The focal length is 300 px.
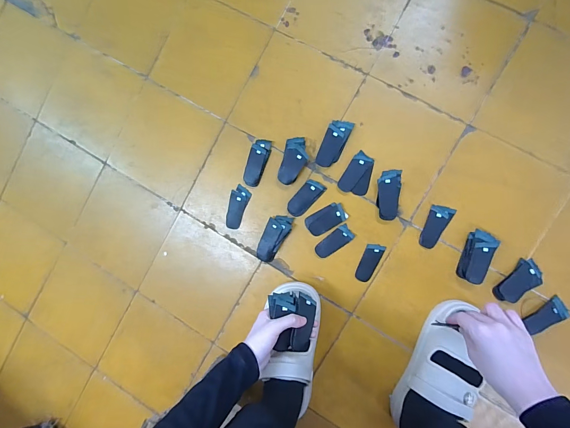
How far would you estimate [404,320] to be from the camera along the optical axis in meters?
0.56

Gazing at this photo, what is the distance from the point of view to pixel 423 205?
0.54 m

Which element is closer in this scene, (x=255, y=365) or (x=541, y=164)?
(x=255, y=365)

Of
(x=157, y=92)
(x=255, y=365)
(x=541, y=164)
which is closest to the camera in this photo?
(x=255, y=365)

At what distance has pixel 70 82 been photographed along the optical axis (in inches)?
25.12

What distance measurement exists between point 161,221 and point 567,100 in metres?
0.76

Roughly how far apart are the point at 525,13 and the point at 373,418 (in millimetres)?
759

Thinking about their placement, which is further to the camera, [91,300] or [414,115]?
[91,300]

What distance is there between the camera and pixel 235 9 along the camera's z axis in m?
0.59

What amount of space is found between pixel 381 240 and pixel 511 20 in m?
0.43

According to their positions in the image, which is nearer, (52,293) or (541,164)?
(541,164)

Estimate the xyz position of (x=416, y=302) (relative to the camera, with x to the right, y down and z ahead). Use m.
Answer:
(0.241, 0.162, 0.552)

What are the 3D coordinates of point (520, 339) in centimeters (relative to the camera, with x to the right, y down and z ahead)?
(29.7, 15.8, 38.1)

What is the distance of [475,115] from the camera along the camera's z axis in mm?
527

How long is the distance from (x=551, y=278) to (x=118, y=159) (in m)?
0.84

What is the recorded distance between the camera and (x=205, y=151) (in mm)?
603

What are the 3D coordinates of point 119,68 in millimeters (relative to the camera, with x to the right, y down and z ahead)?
(-341, -299, 622)

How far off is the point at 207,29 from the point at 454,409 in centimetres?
79.2

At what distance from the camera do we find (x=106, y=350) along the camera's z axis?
64.5 centimetres

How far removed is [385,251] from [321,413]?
328 mm

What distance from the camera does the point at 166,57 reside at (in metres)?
0.62

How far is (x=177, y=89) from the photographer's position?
2.044 feet

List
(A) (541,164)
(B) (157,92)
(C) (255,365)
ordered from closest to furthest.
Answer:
(C) (255,365), (A) (541,164), (B) (157,92)
